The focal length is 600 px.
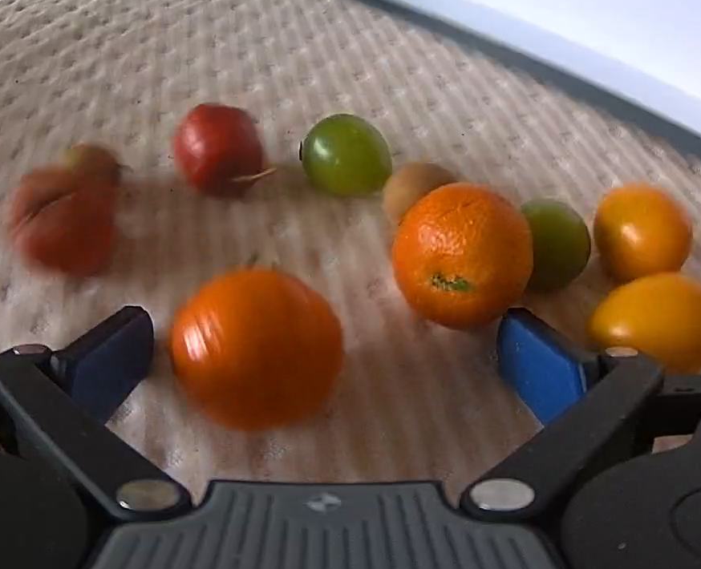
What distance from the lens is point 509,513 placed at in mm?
61

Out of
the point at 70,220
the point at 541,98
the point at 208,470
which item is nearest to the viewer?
the point at 208,470

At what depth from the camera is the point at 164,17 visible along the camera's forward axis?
0.983ft

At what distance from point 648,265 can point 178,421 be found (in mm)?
141

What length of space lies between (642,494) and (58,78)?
0.945 feet

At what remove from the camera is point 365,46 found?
0.920ft

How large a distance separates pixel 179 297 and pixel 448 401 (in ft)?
0.273

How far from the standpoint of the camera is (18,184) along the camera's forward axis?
0.203 meters

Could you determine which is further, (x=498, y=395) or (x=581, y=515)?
(x=498, y=395)

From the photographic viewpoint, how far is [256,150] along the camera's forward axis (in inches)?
7.56

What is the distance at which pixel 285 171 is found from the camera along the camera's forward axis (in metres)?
0.214

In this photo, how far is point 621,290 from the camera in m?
0.151

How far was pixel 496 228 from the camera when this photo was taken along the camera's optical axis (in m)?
0.150

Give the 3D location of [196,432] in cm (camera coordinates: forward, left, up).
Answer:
(14.5, 3.8, -3.8)

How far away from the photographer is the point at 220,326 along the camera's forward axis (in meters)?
0.129

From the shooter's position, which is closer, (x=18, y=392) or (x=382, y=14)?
(x=18, y=392)

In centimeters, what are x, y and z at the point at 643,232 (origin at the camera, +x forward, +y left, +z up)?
(16.7, -9.0, 1.3)

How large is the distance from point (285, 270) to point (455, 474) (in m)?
0.081

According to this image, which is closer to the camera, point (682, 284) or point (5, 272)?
point (682, 284)

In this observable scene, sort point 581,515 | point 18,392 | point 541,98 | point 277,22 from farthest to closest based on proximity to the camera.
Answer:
point 277,22 > point 541,98 > point 18,392 > point 581,515

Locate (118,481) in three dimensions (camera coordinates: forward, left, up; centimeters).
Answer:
(6.6, 2.7, -2.5)

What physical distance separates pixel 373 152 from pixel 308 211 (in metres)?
0.030
